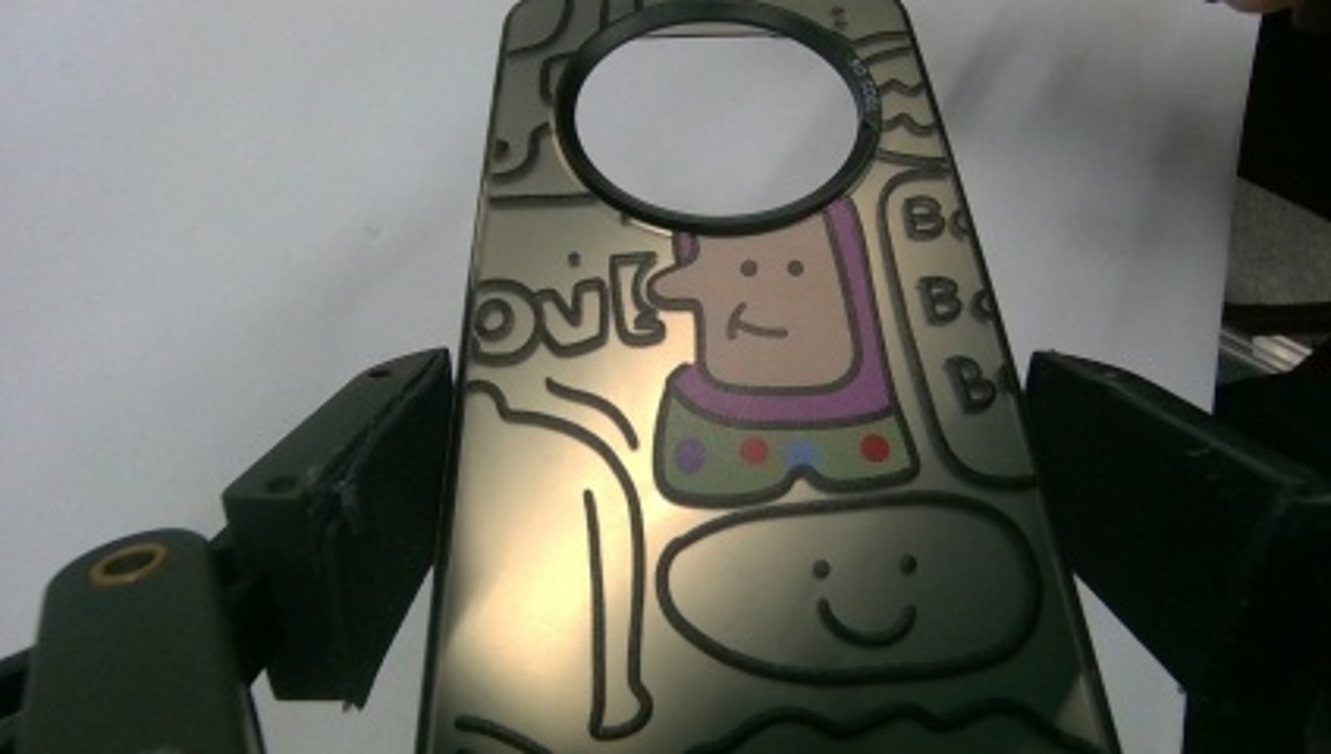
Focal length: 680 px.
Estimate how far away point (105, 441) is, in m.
0.16
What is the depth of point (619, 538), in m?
0.08
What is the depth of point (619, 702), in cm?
6.8
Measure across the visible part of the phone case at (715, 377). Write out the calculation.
Real span ≈ 7.0 cm
Edges: (463, 377), (1015, 377)
Span in pixels = 1015 - 463 = 552 px
